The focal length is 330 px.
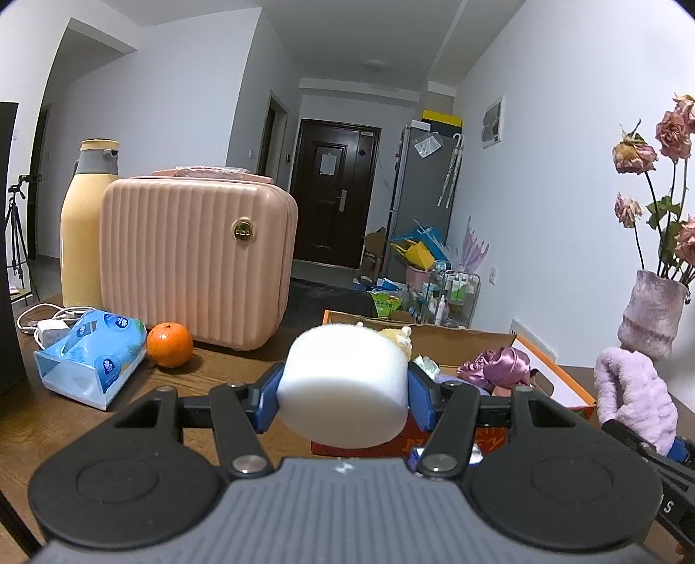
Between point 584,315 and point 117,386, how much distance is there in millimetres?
1238

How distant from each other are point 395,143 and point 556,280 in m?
3.82

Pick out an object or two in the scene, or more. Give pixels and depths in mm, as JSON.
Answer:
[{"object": "pink ribbed case", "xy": [196, 260], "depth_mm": 398}, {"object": "orange cardboard box", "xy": [569, 393], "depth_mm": 332}, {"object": "white round sponge", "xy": [345, 384], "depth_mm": 116}, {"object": "blue tissue pack", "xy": [91, 356], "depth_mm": 254}, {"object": "yellow flask", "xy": [85, 226], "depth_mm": 407}]

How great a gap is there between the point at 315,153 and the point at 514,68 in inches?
131.07

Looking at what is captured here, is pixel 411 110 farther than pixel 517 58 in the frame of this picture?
Yes

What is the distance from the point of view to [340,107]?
4.18 m

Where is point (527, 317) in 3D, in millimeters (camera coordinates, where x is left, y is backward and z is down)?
(-817, -1297, 124)

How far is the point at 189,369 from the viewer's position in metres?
0.38

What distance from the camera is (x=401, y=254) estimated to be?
271.9cm

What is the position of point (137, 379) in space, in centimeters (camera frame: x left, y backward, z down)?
(25.4, -32.6, 11.0)

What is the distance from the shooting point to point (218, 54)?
212.1cm

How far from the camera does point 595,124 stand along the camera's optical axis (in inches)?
32.58

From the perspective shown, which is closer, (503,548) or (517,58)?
(503,548)

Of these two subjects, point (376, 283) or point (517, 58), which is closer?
point (517, 58)

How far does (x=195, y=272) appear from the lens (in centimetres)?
40.2

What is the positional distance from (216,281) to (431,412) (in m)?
0.37

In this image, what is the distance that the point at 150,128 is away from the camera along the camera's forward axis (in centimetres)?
229.5

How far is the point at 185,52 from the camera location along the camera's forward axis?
210.3cm
